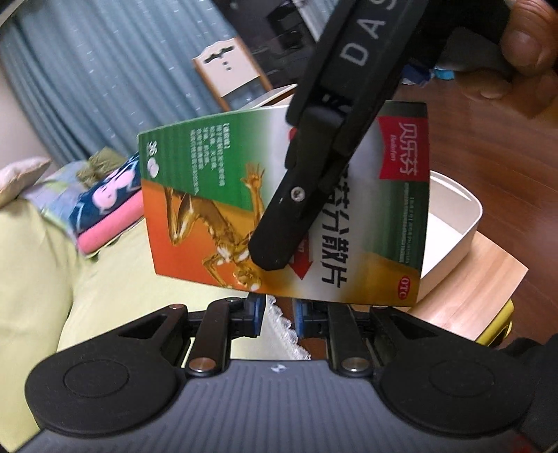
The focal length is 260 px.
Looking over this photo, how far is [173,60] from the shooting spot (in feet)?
4.708

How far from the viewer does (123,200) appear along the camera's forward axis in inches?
33.78

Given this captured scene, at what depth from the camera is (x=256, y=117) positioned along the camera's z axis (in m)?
0.093

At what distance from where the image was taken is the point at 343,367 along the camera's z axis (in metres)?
0.059

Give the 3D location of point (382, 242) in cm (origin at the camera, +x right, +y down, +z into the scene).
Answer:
(3.7, 0.5, 9.2)

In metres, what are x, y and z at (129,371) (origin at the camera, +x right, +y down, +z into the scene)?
(-0.038, 0.035, 0.050)

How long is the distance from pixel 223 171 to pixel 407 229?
0.075m

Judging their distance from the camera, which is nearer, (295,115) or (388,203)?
(295,115)

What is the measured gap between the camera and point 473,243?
17.28 inches

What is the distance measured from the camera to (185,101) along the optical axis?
1591 mm

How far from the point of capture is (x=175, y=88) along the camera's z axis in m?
1.526

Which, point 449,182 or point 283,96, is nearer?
point 449,182

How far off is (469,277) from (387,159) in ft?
1.540

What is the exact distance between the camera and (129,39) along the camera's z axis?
124.3 centimetres

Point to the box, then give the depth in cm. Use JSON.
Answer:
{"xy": [383, 216], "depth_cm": 8.9}

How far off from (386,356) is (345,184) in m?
0.060

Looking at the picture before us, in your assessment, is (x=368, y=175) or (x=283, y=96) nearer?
(x=368, y=175)

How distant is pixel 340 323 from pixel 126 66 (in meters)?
2.022
